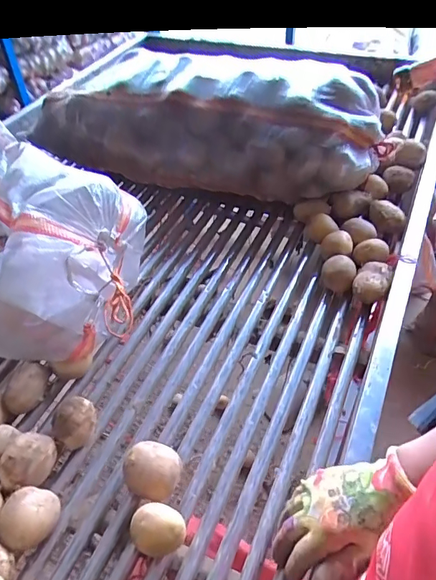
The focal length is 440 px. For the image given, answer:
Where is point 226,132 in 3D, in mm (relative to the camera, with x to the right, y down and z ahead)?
(15, -282, 789)

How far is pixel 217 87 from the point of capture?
2.612 feet

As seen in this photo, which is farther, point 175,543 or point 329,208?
point 329,208

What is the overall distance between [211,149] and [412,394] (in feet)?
4.094

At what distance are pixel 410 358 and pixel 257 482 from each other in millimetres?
1285

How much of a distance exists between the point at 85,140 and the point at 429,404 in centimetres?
79.4

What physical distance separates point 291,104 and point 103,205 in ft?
1.252

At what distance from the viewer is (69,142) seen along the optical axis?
0.949 m

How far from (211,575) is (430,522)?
330mm

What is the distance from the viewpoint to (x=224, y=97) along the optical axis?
2.624 feet

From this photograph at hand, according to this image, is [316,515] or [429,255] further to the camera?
[429,255]

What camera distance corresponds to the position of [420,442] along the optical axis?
0.422 m

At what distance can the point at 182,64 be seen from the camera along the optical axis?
2.957 feet

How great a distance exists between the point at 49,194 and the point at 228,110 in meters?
0.344

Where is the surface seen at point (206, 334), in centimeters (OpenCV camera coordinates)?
(-1.8, 6.8, 67.4)

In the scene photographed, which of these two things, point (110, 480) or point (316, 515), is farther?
point (110, 480)

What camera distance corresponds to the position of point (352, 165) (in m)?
0.793

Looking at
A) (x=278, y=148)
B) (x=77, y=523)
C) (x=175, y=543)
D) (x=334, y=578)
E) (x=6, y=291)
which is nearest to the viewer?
(x=334, y=578)

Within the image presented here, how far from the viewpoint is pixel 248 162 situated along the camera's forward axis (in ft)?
2.604

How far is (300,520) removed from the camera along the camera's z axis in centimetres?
43.2

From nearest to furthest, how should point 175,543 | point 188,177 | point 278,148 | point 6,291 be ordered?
point 175,543, point 6,291, point 278,148, point 188,177

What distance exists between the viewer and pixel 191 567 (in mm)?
467

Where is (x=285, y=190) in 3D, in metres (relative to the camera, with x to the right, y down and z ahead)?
(0.127, -0.185, 0.828)
